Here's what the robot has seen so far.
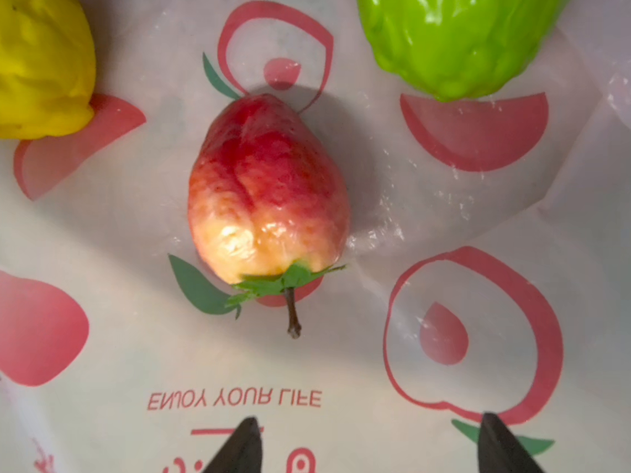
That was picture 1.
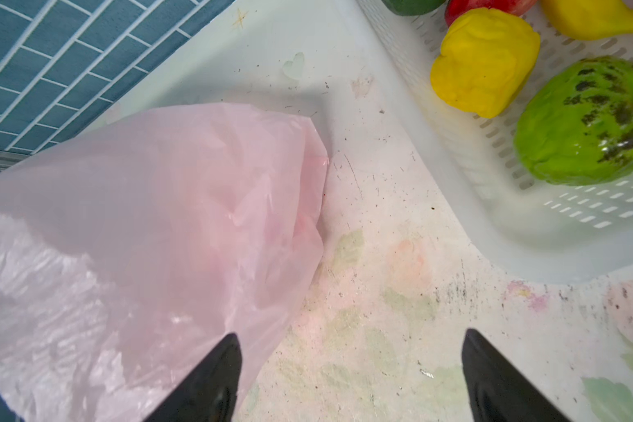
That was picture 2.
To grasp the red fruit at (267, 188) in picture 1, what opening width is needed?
2.2 inches

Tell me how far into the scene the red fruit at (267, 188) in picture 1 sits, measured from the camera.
Its depth is about 5.0 inches.

